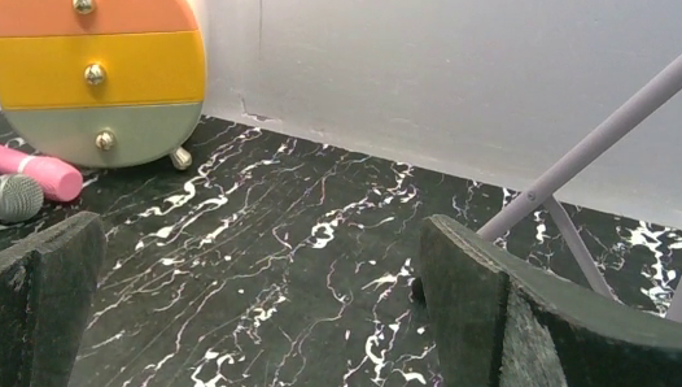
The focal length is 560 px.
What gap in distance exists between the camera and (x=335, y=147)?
2.392 feet

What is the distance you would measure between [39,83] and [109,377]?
1.079ft

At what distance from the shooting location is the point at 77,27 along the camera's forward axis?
537mm

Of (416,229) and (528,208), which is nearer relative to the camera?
(528,208)

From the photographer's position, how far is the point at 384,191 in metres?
0.643

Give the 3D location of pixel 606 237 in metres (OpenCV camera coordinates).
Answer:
(0.261, 0.042, 0.588)

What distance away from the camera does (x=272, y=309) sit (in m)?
0.477

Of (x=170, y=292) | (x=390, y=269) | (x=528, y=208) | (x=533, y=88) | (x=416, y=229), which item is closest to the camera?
(x=528, y=208)

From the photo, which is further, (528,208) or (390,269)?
(390,269)

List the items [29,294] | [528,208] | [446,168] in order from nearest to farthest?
1. [29,294]
2. [528,208]
3. [446,168]

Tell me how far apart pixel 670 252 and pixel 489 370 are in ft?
1.794

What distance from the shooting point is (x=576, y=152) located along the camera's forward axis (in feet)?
1.154

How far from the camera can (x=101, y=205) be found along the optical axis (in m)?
0.594

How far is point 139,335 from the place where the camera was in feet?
1.451

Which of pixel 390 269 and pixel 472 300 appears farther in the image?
pixel 390 269

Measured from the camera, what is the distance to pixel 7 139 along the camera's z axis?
2.343 feet

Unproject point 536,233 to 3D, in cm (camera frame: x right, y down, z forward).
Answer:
(19.4, 3.9, 58.8)

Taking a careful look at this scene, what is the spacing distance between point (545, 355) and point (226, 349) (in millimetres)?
384

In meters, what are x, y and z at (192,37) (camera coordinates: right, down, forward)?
(-0.156, -0.163, 0.567)

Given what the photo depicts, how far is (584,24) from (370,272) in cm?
33.0

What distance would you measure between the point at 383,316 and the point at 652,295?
0.780ft

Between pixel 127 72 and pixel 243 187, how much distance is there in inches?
7.05

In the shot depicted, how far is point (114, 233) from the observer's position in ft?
1.817
